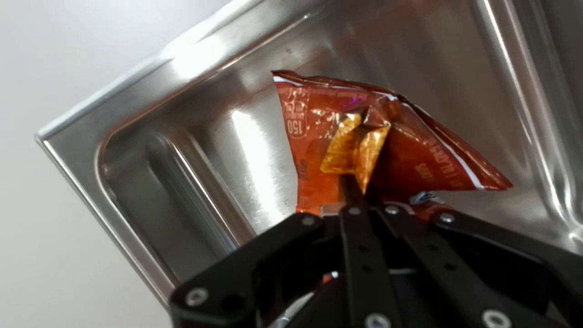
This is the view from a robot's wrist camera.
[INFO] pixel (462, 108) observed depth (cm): 32.1
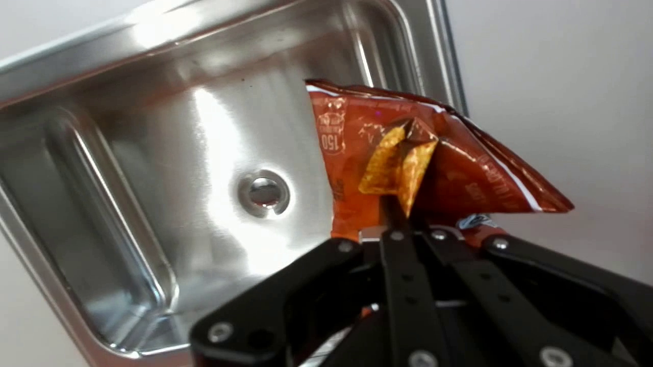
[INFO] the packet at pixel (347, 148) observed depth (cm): 15.7
